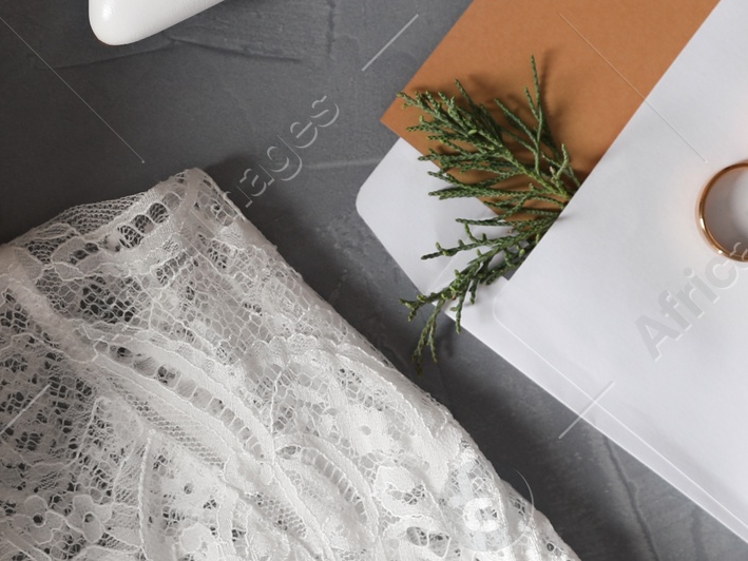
Depth estimate for the evergreen sprig at <498, 182>, please. Reply in plain English.
The picture puts the evergreen sprig at <498, 182> at a depth of 0.395 meters.
Tell me the distance from the viewpoint to the point at <728, 487>. Reply in plain English.
From where the picture was taken, the point at <728, 487> is about 0.402 meters away.
camera to the point at <732, 324> distance pls
Reply in plain English.
The estimated depth of the point at <732, 324> from the camera is 0.401 meters.
How far are the point at <728, 487> and the evergreen sprig at <498, 182> from each other? Reply in plain English.
Measured in 3D, the distance from the point at <728, 487> to the evergreen sprig at <498, 182> is 0.083 meters.
